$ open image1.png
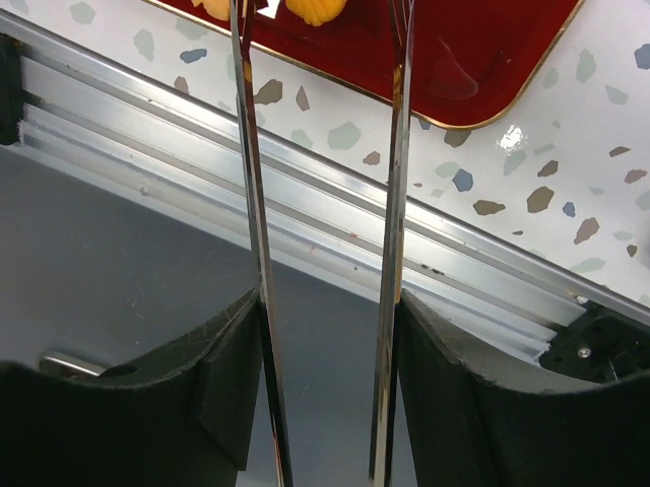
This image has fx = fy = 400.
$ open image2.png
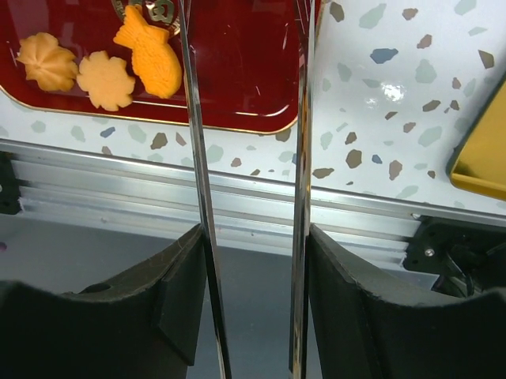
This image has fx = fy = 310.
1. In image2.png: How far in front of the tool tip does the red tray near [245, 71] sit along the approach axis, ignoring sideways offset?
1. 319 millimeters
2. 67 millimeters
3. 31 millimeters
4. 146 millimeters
4
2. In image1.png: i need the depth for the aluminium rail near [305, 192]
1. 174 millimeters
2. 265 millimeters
2
